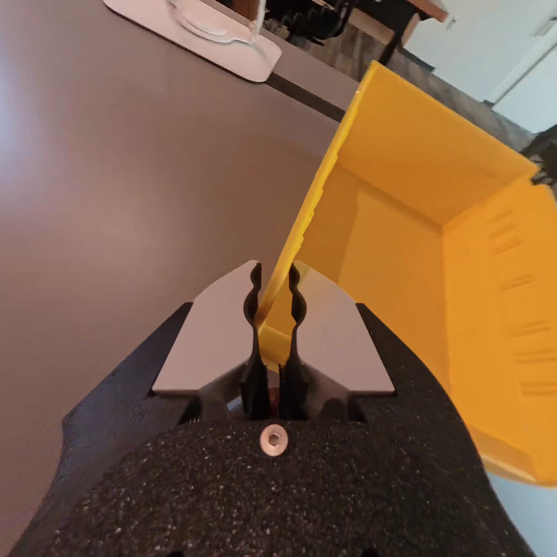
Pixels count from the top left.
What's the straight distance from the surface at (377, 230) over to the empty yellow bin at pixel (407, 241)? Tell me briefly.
Estimated: 4.3 centimetres.
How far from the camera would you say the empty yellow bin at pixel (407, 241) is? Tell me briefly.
It's roughly 28.7 centimetres from the lens.
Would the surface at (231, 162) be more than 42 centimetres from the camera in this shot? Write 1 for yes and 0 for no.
0
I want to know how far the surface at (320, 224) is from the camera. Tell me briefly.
25.0 centimetres from the camera.
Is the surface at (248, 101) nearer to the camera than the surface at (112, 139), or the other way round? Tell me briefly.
The surface at (112, 139) is nearer the lens.
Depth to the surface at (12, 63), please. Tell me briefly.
Roughly 21.4 centimetres.
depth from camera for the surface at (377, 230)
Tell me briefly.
I'd estimate 27.7 centimetres.
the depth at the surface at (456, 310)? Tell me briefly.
I'd say 24.5 centimetres.
